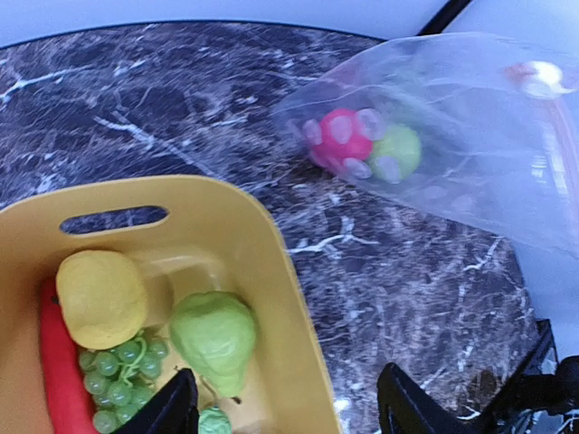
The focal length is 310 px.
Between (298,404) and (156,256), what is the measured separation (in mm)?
174

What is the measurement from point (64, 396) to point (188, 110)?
0.318 meters

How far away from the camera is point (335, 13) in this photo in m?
0.504

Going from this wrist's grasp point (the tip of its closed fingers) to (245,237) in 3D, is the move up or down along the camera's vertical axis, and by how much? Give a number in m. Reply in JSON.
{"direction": "up", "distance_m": 0.040}

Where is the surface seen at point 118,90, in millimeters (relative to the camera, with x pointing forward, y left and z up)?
(314, 195, 152)

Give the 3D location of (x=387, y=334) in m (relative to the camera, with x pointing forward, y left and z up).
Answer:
(0.329, -0.123, -0.136)

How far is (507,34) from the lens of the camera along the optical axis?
45.5 cm

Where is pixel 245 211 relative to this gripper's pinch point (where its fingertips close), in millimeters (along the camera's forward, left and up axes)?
(110, 26, 59)

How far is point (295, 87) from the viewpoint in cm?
41.5

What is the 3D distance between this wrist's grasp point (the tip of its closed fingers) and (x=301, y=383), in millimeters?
118

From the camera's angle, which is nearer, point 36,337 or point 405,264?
point 36,337

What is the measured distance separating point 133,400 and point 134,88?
330 mm

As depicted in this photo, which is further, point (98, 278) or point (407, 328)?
point (407, 328)

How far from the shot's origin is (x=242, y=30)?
16.75 inches

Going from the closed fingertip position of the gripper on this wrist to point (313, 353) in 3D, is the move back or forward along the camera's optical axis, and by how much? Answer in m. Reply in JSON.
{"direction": "forward", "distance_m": 0.082}

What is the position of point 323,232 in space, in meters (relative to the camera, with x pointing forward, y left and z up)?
(0.346, -0.047, -0.016)

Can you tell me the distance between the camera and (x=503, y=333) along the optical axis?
408mm

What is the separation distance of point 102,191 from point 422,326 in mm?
374

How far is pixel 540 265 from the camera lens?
0.507 meters

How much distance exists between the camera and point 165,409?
2.57 inches

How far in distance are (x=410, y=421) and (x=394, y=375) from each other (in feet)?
0.061

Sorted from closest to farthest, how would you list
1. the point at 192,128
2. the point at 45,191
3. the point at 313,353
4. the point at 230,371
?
the point at 313,353
the point at 230,371
the point at 45,191
the point at 192,128

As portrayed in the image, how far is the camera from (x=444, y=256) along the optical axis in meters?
0.408

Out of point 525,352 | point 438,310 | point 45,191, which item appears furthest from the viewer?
point 525,352

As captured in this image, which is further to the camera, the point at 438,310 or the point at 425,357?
the point at 438,310

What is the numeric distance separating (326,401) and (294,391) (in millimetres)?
43

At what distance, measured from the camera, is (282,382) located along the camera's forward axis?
0.721 ft
